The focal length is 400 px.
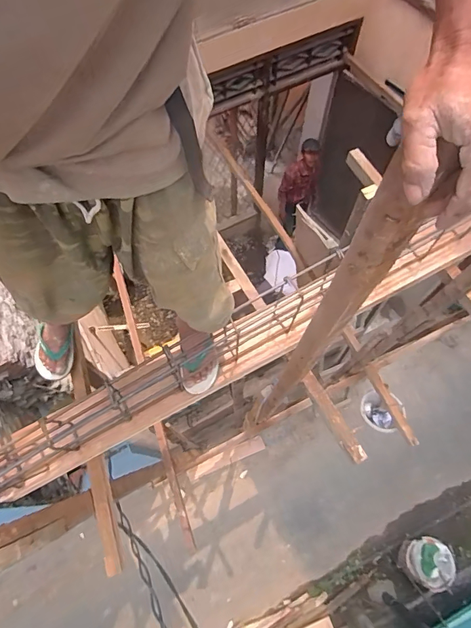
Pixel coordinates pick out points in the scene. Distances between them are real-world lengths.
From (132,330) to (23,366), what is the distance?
1125 mm

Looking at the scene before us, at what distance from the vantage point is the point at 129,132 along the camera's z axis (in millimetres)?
432

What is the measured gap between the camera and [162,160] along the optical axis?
47.7 cm

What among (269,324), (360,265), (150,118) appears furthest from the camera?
(269,324)

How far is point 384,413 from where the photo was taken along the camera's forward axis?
2549mm

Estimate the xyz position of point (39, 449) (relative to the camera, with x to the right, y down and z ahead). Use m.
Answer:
(-0.515, 0.357, 1.062)

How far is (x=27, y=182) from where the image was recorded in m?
0.44

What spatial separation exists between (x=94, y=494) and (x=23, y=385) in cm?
52.7

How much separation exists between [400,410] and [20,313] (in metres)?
2.05

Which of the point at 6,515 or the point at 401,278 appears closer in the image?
the point at 401,278

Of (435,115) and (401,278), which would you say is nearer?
(435,115)

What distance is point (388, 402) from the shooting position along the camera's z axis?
2.35 m

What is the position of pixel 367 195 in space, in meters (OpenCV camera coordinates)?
(0.493, -0.444, 1.514)

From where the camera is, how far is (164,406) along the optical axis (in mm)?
1117

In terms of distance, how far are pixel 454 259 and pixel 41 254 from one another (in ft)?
4.18

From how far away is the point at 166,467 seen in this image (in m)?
2.20

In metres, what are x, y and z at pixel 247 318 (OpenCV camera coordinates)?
(0.039, 0.014, 1.290)

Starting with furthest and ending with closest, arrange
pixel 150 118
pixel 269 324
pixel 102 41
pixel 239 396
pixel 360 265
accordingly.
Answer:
pixel 239 396 > pixel 269 324 > pixel 360 265 > pixel 150 118 > pixel 102 41

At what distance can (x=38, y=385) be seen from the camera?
57.45 inches

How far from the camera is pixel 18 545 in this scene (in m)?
0.73

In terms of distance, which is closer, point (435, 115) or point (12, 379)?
point (435, 115)

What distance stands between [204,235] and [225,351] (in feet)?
1.91

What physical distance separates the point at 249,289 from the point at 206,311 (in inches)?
21.13
